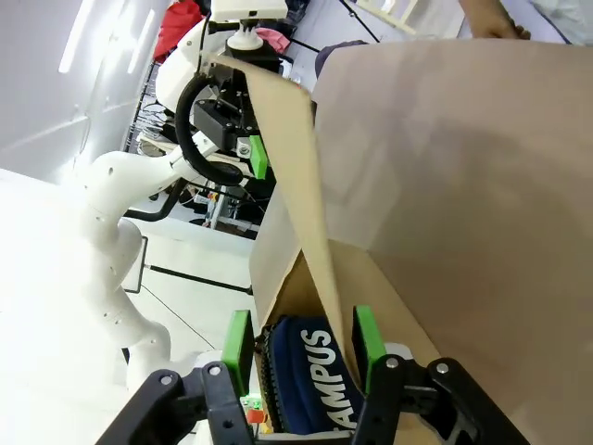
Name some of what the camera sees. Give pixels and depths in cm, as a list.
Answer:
- pouch (310, 379): 30.0 cm

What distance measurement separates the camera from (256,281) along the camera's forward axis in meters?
0.789

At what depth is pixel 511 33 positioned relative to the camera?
0.302 meters

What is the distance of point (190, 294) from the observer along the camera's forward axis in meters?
1.963

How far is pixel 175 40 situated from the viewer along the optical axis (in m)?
1.447

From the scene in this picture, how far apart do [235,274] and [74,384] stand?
1375 millimetres

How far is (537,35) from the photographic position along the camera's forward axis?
36.95 inches

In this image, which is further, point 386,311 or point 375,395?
point 386,311

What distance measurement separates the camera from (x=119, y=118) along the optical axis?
4.649 metres

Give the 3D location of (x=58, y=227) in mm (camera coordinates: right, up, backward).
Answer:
(-1369, 14, -1593)

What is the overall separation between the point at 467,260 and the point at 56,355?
228.3cm

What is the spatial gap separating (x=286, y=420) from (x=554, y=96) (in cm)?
34.5

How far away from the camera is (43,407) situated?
59.27 inches

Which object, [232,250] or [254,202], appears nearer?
[232,250]

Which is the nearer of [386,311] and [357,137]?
[386,311]

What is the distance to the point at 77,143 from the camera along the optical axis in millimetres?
3281

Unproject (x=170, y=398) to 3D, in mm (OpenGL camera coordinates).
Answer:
(-38, -51, -88)

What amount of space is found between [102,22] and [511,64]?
150.22 inches
